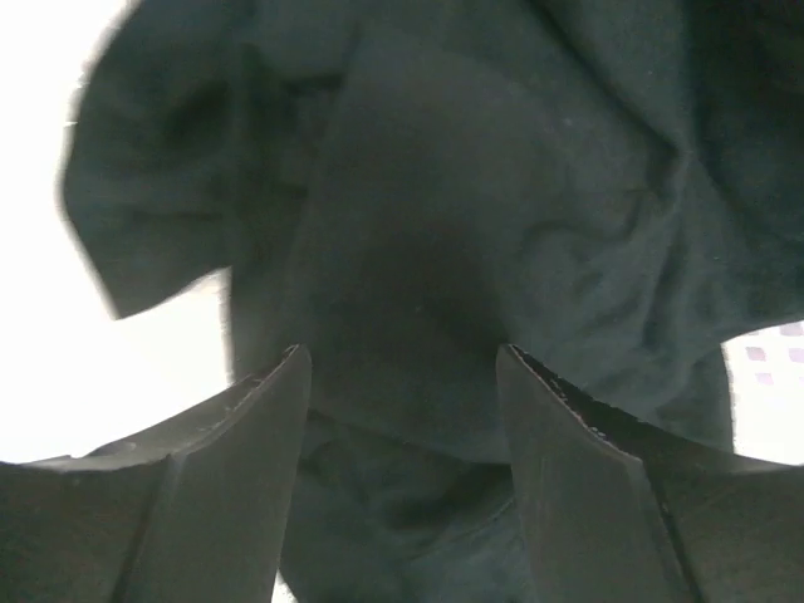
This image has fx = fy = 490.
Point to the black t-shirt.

(503,189)

